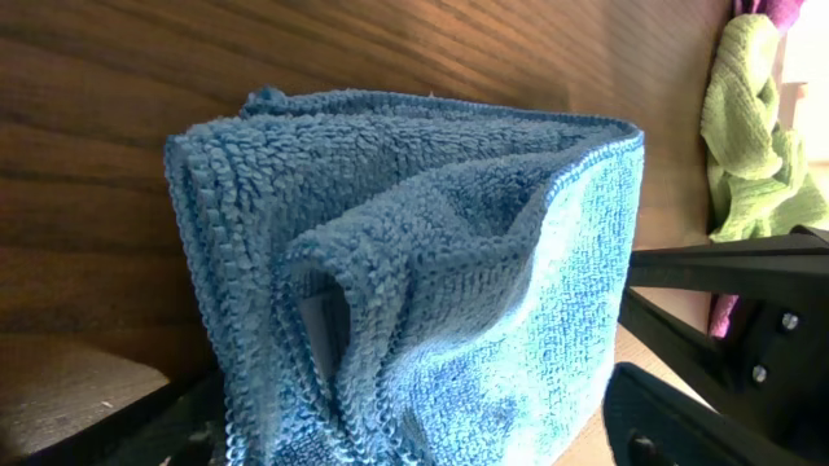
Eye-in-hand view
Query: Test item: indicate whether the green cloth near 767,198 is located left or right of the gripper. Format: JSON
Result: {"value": "right"}
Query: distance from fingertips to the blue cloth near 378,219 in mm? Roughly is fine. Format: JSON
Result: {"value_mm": 41}
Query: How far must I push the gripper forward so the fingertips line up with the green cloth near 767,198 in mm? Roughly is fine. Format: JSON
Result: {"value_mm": 287}
